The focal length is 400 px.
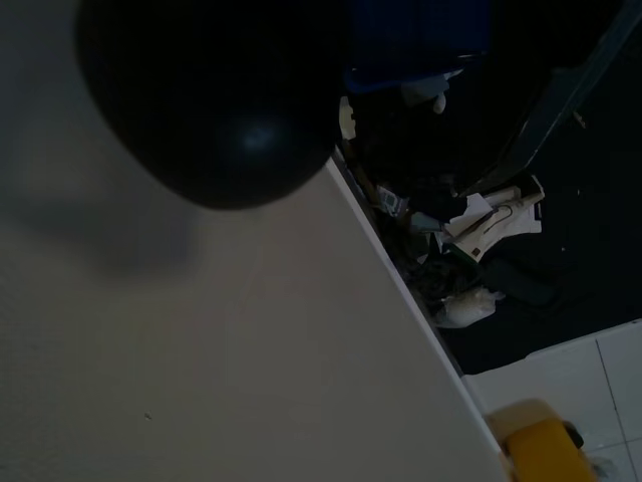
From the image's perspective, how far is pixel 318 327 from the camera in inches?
13.10

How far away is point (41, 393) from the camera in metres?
0.142

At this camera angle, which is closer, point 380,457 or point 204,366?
point 204,366

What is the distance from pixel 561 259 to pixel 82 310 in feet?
2.766

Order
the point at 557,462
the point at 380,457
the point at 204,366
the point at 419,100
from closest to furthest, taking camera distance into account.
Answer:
the point at 204,366, the point at 380,457, the point at 419,100, the point at 557,462

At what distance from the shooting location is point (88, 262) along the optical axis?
0.585 feet

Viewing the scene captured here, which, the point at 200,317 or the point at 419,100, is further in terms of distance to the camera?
the point at 419,100

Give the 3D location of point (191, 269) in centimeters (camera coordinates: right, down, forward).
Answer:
(-7.2, 1.2, 22.4)

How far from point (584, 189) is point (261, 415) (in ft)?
2.408

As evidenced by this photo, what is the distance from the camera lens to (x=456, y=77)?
2.051ft

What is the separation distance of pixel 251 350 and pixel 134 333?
0.253 feet

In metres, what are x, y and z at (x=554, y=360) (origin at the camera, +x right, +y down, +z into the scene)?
(0.543, 0.259, 0.901)

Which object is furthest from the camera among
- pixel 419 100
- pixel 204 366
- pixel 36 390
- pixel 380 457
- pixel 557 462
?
pixel 557 462

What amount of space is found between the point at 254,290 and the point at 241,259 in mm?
23

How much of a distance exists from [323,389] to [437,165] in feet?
1.359

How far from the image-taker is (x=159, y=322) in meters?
0.194

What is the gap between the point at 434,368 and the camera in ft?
2.368

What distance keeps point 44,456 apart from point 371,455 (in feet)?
0.827

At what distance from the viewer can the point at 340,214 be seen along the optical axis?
575 millimetres

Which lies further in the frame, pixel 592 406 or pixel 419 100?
pixel 592 406

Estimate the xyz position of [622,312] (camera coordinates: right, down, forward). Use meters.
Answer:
(0.651, 0.138, 0.834)

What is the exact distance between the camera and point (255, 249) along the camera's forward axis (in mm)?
295

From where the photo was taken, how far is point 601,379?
3.026 feet
